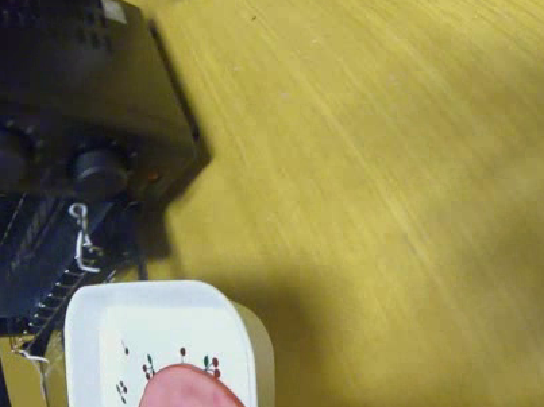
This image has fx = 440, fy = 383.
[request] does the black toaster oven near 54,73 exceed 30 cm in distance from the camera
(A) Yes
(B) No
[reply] B
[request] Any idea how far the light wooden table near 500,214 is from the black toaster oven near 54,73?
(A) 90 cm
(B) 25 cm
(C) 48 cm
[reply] B
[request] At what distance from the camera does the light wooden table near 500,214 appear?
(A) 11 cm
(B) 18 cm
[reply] B
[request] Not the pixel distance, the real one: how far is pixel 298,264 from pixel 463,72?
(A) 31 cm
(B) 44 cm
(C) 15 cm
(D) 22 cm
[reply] C
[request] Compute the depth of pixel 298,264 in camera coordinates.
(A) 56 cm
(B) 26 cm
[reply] B
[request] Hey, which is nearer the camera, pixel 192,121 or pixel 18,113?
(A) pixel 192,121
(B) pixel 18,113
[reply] B
